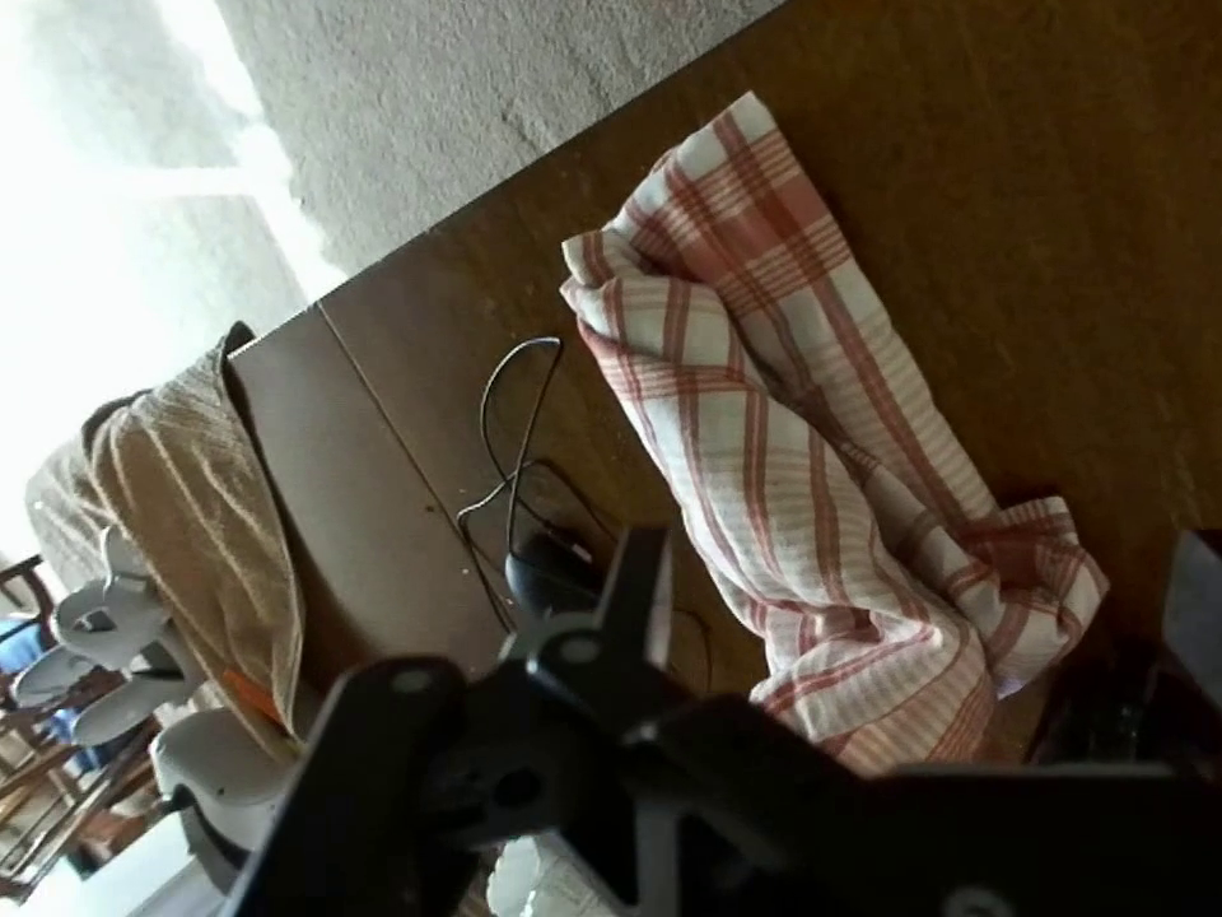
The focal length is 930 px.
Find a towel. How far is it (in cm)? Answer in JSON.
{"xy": [917, 594], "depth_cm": 37.1}
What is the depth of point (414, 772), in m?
0.093
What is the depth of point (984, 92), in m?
0.332
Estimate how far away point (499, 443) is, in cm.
56.8
